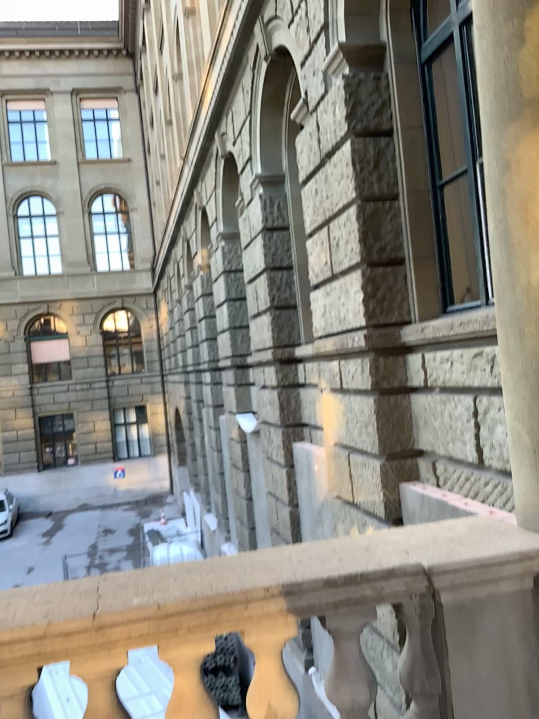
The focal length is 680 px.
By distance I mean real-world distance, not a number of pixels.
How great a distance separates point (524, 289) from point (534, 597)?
0.92 metres

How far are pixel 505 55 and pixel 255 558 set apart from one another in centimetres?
164

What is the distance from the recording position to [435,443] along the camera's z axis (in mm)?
4666

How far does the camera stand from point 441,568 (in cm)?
186

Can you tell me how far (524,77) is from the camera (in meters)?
2.00

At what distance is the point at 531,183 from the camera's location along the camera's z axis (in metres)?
1.98

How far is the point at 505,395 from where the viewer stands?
2119mm

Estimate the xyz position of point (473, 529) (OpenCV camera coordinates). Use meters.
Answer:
(0.60, 0.50, 2.01)

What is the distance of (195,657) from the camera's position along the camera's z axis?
1.82 m

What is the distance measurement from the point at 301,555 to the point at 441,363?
2.89m

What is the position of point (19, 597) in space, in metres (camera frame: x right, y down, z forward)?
(-0.64, 0.61, 1.75)

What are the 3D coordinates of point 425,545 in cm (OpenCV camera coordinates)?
(44, 52, 192)

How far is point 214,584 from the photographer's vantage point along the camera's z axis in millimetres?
1771

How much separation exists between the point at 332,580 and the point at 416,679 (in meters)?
0.44

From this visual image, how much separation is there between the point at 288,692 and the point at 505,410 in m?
1.05

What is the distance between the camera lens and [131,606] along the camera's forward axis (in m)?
1.72

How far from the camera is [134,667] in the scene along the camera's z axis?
1.79 meters
